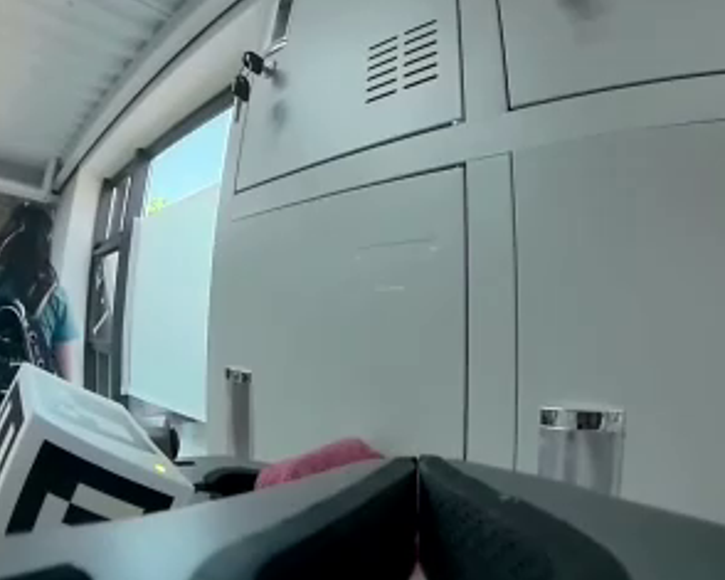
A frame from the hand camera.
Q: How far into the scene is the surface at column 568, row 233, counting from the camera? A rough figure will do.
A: 0.18m
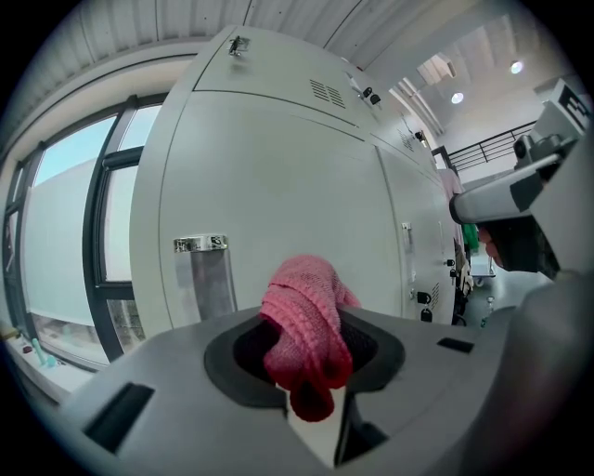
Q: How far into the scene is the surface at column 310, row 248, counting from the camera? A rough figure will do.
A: 0.13m
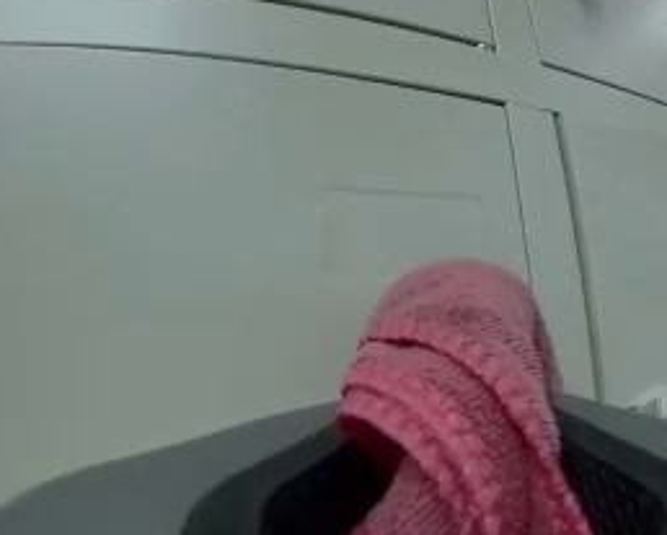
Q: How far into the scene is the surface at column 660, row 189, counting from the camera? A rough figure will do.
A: 0.17m
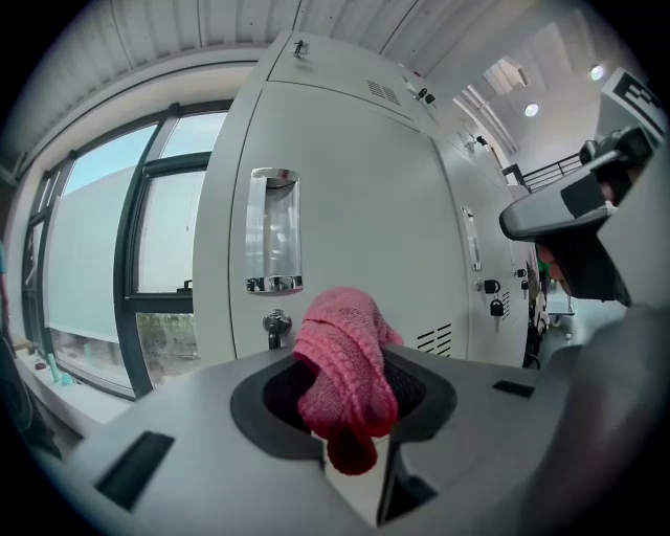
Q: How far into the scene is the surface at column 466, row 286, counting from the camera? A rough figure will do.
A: 0.20m
